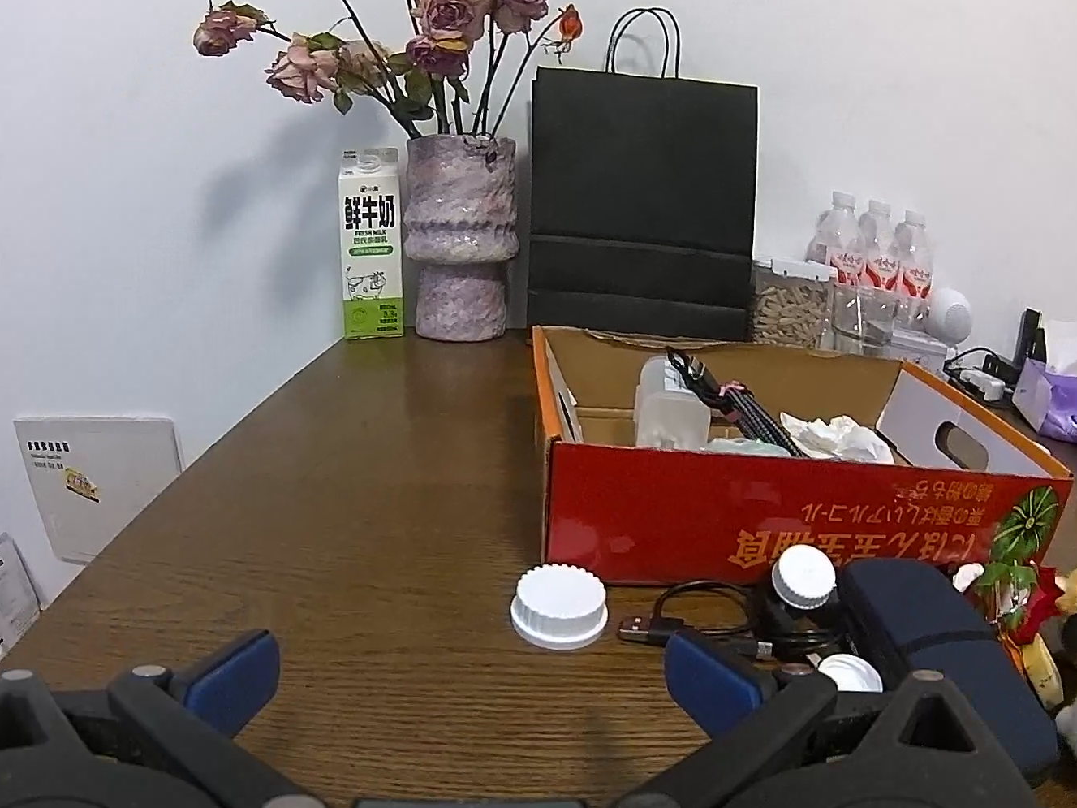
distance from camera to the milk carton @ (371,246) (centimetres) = 67.1
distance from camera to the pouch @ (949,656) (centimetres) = 17.8
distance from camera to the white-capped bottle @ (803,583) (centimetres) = 23.7
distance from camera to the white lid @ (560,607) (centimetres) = 24.2
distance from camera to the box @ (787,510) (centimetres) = 24.7
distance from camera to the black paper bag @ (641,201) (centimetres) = 60.1
